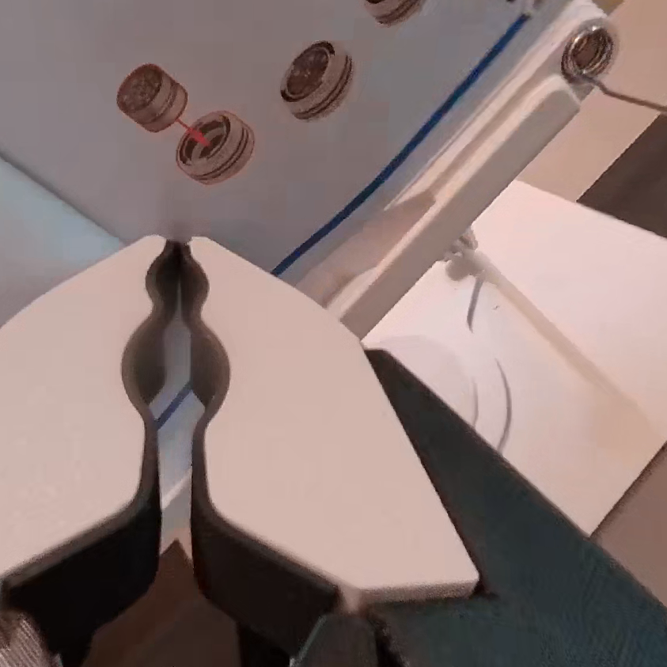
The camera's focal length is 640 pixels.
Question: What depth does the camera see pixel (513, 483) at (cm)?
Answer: about 8.3 centimetres

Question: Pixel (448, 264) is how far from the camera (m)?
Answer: about 0.319 metres

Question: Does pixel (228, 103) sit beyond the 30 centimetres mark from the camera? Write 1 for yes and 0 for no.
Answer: 0

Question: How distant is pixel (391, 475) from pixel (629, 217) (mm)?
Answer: about 256 millimetres

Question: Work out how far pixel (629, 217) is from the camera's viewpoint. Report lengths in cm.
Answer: about 30.1 centimetres

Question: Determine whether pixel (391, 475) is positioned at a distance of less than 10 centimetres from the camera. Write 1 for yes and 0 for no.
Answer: 1

